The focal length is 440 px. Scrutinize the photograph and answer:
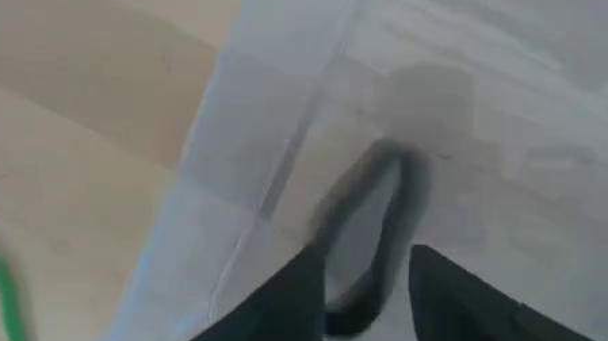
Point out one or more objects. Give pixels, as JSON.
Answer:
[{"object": "dark grey rubber band", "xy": [368, 234]}]

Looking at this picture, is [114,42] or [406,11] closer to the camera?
[406,11]

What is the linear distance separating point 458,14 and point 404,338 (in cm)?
10.7

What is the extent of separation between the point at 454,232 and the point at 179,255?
0.326 ft

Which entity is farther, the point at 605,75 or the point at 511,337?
the point at 605,75

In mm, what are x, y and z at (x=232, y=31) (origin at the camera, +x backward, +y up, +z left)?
(-148, 45, 23)

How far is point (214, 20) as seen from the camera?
0.149 metres

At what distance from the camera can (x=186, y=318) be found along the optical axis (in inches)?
6.73

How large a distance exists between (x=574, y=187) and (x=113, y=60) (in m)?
0.159

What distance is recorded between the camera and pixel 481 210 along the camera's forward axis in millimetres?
137

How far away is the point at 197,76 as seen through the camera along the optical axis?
0.154m

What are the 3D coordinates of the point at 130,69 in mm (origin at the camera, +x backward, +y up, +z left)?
(-159, 35, 60)

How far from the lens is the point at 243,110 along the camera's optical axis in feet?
0.497

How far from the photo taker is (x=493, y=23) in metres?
0.128

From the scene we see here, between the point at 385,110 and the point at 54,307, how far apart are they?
156mm

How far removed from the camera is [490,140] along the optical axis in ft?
0.437

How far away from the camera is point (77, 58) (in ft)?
0.538

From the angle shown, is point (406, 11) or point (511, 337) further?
point (406, 11)
